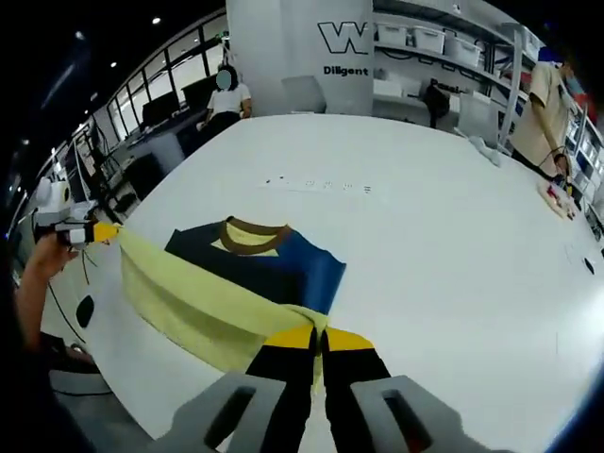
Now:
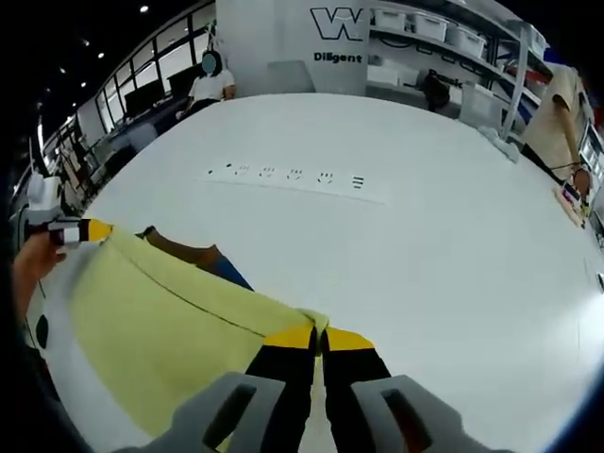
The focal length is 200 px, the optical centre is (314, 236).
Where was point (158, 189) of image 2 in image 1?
[223, 191]
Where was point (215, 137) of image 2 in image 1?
[259, 154]
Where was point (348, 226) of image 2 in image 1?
[362, 214]
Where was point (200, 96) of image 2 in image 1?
[219, 109]
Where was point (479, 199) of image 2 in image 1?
[451, 197]
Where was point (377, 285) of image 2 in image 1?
[378, 242]
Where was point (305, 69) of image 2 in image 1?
[316, 83]
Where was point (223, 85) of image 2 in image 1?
[240, 99]
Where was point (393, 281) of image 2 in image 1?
[386, 240]
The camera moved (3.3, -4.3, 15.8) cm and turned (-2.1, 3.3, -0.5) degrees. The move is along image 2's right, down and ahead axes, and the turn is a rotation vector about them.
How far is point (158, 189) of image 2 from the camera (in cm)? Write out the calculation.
Match in image 1: (223, 191)
Lens distortion: too large to triangulate
Depth ~ 26.8 cm
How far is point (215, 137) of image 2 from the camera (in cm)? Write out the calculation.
Match in image 1: (259, 154)
Lens distortion: too large to triangulate
Depth ~ 38.1 cm
